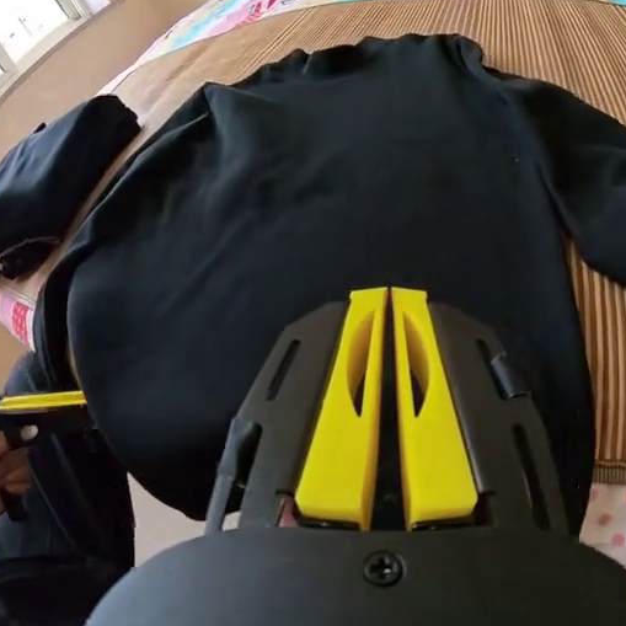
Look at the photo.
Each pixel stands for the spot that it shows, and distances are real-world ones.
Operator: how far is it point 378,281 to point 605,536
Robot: 23.6 cm
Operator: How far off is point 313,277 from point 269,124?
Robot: 24.1 cm
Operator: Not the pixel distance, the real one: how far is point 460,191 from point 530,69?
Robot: 26.9 cm
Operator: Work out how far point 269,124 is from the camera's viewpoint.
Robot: 38.7 cm
